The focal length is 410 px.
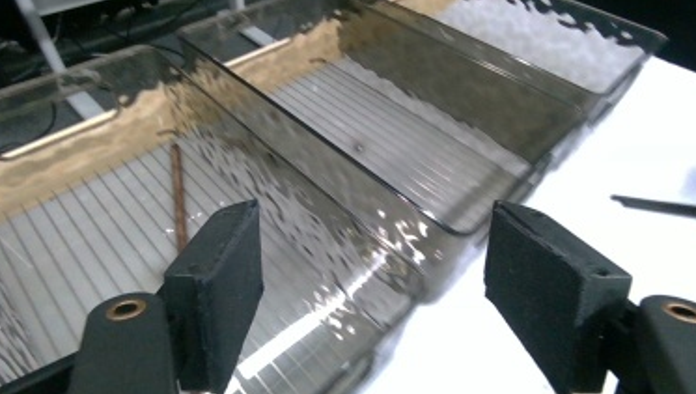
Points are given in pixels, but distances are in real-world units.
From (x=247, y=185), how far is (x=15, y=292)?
15.0cm

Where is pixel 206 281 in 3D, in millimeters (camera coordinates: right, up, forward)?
(-24, -14, 68)

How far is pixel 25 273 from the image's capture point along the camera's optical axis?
9.53 inches

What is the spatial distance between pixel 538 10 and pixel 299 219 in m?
0.355

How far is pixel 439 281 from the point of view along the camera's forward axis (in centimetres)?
23.2

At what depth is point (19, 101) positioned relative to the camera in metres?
0.248

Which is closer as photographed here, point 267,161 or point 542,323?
point 542,323

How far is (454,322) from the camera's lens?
9.78 inches

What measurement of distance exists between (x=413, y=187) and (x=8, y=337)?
26.2 centimetres

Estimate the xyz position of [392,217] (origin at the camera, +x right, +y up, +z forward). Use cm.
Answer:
(2.4, -1.1, 22.2)

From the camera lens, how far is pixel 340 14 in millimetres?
391

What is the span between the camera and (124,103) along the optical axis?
0.973 feet

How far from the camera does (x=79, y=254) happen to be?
0.831 ft

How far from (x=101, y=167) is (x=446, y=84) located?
28.6 centimetres

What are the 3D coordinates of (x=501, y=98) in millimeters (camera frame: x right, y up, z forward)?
(122, 79, 327)

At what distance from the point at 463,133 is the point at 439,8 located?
0.734ft

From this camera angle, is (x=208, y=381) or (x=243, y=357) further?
(x=243, y=357)

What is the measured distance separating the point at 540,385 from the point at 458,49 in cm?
24.7

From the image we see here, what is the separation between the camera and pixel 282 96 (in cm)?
38.1

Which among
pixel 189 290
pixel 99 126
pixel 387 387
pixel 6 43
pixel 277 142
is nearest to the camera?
pixel 189 290

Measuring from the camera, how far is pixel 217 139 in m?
0.279

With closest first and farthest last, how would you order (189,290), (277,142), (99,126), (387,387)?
(189,290) < (387,387) < (277,142) < (99,126)

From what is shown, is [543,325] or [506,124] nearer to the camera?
[543,325]
